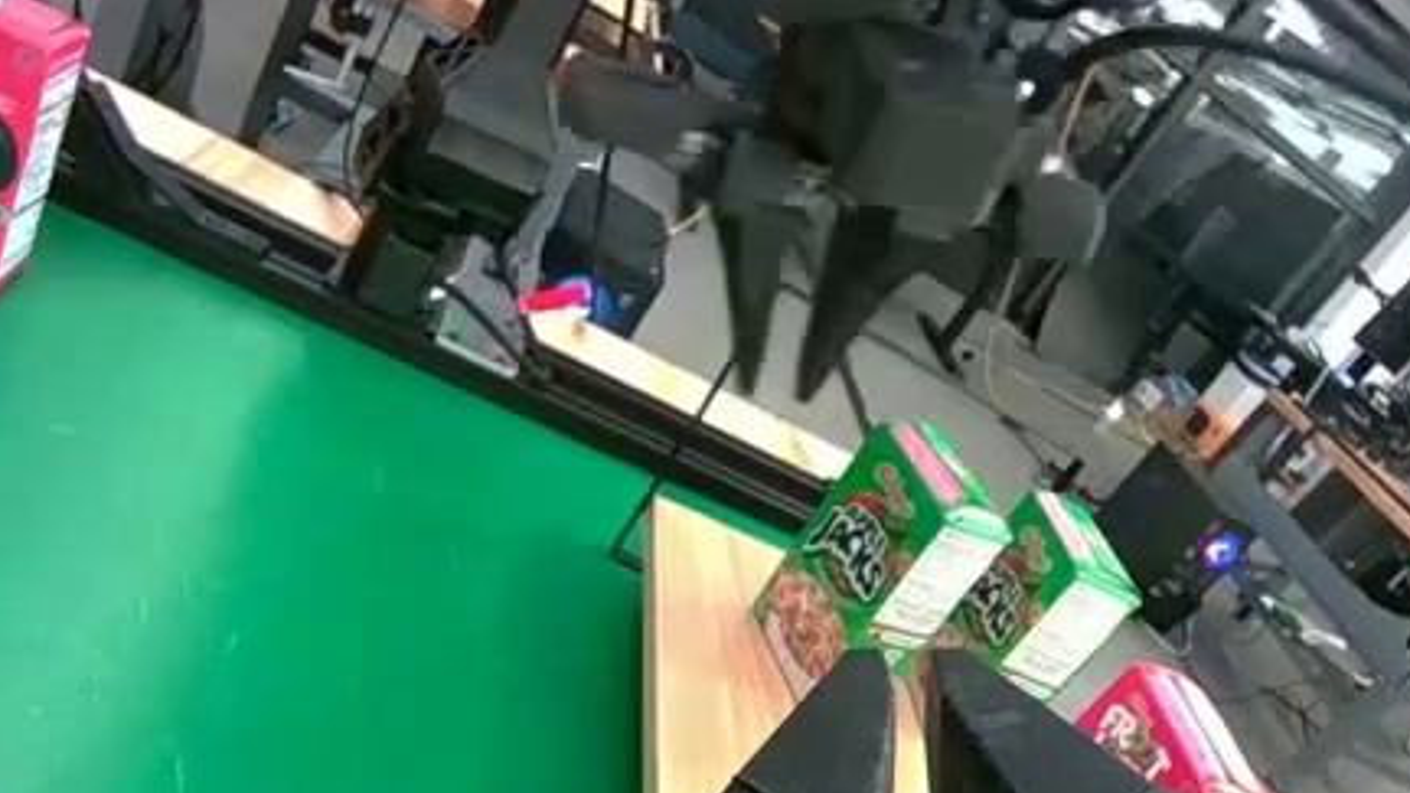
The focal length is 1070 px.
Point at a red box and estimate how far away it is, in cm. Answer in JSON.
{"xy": [1153, 722], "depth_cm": 41.3}
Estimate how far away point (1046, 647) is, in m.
0.504
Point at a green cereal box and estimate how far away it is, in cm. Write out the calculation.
Pixel: (902, 543)
Endpoints: (790, 683), (958, 459)
Size in pixels = sqrt((958 - 790)^2 + (683 - 459)^2) = 280 px
Real size: about 13.4 cm
Depth = focal length * real size / size in pixels = 1070 * 13.4 / 280 = 51.2 cm
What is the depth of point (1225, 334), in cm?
465.2
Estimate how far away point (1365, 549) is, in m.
3.469
